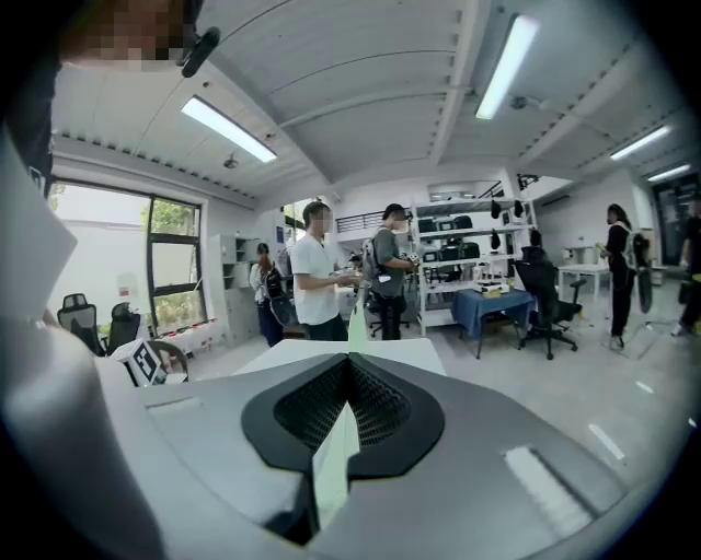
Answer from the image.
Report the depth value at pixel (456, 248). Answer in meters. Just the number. 2.18
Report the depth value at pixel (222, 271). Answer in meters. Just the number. 2.27
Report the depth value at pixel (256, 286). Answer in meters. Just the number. 2.25
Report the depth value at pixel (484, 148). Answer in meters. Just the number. 2.00
